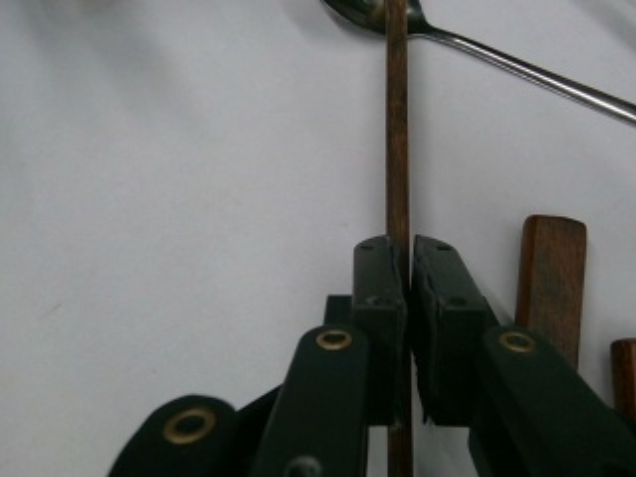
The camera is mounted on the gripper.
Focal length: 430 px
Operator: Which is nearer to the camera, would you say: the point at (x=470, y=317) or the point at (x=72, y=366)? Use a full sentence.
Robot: Of the two, the point at (x=470, y=317) and the point at (x=72, y=366), the one nearest the camera is the point at (x=470, y=317).
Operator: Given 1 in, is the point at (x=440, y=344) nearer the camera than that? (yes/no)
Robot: No.
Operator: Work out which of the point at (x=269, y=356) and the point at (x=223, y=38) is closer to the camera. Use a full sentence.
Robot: For the point at (x=269, y=356) versus the point at (x=223, y=38), closer to the camera is the point at (x=269, y=356).
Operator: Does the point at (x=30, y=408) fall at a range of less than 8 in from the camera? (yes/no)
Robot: Yes.
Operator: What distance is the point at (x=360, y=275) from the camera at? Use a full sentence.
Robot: The camera sees the point at (x=360, y=275) at a depth of 3.2 in.
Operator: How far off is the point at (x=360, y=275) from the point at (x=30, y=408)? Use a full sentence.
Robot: The estimated distance from the point at (x=360, y=275) to the point at (x=30, y=408) is 4.1 in.
